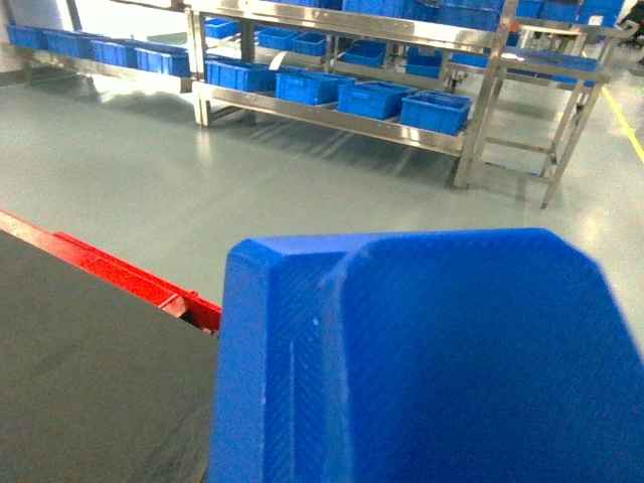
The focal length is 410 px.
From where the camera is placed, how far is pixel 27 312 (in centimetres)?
41.8

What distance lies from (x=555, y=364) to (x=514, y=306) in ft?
0.04

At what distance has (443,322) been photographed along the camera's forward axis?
0.07m

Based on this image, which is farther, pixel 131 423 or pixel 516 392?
pixel 131 423

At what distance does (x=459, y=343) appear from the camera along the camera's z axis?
0.07m

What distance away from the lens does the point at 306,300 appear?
0.251 ft

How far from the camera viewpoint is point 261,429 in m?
0.07

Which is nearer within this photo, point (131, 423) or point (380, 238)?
point (380, 238)

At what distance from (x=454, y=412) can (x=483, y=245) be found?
0.100 ft

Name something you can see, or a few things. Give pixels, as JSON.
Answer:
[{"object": "shelf", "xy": [332, 118]}]

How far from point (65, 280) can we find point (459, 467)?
511 mm

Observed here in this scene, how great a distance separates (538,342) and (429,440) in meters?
0.03

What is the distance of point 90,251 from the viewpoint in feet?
1.73

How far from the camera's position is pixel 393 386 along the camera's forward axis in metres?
0.06

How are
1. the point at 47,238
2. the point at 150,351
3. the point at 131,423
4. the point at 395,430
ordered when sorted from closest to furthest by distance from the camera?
the point at 395,430 < the point at 131,423 < the point at 150,351 < the point at 47,238

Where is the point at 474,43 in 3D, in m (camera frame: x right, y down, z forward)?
(0.723, -1.053, 2.040)

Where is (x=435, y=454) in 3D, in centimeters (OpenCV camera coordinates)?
(1.7, 3.2, 6.5)

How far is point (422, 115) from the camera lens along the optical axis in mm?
2362
